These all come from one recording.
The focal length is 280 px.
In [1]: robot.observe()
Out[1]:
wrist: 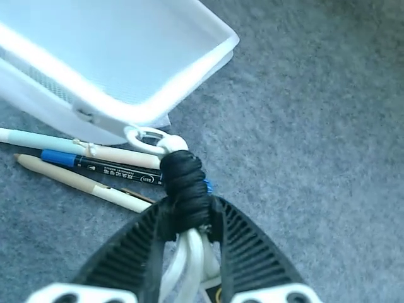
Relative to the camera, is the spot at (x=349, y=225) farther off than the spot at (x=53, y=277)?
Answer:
Yes
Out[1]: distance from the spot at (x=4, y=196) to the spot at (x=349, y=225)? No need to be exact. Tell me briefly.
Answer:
Somewhere around 30cm.
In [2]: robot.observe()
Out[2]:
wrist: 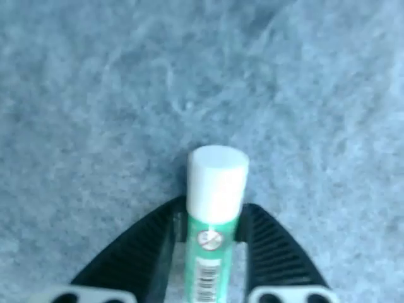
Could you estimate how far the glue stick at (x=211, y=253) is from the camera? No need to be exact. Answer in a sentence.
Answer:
Its depth is about 11cm.
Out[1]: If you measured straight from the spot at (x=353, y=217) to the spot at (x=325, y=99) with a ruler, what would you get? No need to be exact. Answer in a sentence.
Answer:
I'd say 12cm.
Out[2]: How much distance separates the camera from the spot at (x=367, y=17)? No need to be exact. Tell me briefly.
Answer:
10cm, roughly.
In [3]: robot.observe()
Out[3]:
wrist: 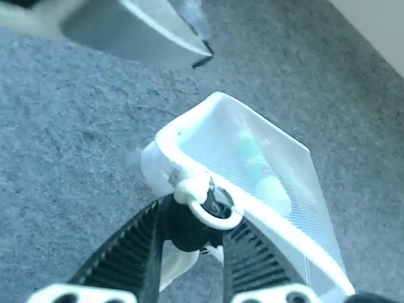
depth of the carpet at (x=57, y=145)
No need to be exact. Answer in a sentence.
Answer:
The carpet at (x=57, y=145) sits about 26cm away.
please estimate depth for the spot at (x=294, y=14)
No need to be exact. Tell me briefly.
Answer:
Maybe 39cm.
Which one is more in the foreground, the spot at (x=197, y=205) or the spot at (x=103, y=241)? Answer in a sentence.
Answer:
The spot at (x=197, y=205) is closer to the camera.
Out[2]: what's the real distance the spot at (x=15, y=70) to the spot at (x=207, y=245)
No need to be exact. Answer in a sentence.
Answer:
It's about 10cm.
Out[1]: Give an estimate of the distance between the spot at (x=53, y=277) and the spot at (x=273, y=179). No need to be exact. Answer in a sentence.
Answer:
That's roughly 20cm.
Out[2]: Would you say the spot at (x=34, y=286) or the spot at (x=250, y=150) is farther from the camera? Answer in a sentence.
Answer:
The spot at (x=34, y=286) is farther.
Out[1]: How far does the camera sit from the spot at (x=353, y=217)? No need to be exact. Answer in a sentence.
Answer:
The spot at (x=353, y=217) sits about 28cm away.
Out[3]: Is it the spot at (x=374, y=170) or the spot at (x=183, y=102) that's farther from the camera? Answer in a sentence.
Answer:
The spot at (x=374, y=170) is the more distant one.
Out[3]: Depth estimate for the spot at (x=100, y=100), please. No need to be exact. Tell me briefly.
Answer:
28cm or so.
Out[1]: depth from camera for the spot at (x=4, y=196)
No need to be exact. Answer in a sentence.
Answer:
It's roughly 22cm from the lens.
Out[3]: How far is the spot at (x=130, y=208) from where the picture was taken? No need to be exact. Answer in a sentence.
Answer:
I'd say 26cm.
